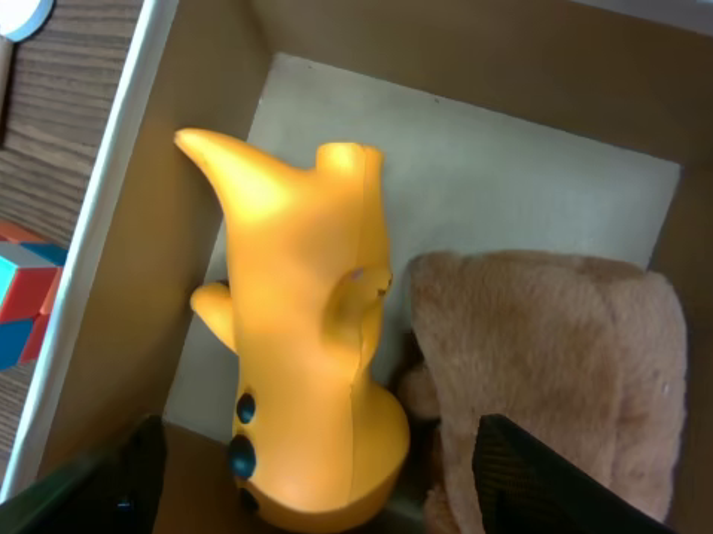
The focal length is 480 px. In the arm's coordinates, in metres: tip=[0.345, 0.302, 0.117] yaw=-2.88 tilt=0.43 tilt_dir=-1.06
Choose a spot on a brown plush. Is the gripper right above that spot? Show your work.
Brown plush: at (554, 371)
Going straight down, the gripper lands at: (332, 372)
Offset right in the picture ≈ 0.060 m
Offset up in the picture ≈ 0.007 m
Picture right, in the arm's axes = (cos(yaw), sin(yaw)) = (cos(-2.88), sin(-2.88)) = (-0.966, -0.259)
Picture up, in the arm's axes = (-sin(yaw), cos(yaw)) = (0.259, -0.966)
Move = offset right × picture right + offset up × picture up = 0.060 × (-0.966, -0.259) + 0.007 × (0.259, -0.966) = (-0.056, -0.022) m
Target = tip + move = (0.345, 0.302) + (-0.056, -0.022) = (0.289, 0.280) m
Distance to move = √((-0.056)² + (-0.022)²) = 0.060 m
Lined up (within 0.02 m)? 0.060 ≥ 0.02, so no
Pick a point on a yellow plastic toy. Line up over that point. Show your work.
Yellow plastic toy: at (301, 311)
Going straight down, the gripper lands at: (332, 372)
Offset right in the picture ≈ -0.010 m
Offset up in the picture ≈ 0.019 m
Picture right, in the arm's axes = (cos(yaw), sin(yaw)) = (cos(-2.88), sin(-2.88)) = (-0.966, -0.259)
Picture up, in the arm's axes = (-sin(yaw), cos(yaw)) = (0.259, -0.966)
Move = offset right × picture right + offset up × picture up = -0.010 × (-0.966, -0.259) + 0.019 × (0.259, -0.966) = (0.015, -0.016) m
Target = tip + move = (0.345, 0.302) + (0.015, -0.016) = (0.360, 0.286) m
Distance to move = √(0.015² + (-0.016)²) = 0.022 m
Already lined up (within 0.02 m)? 0.022 ≥ 0.02, so no
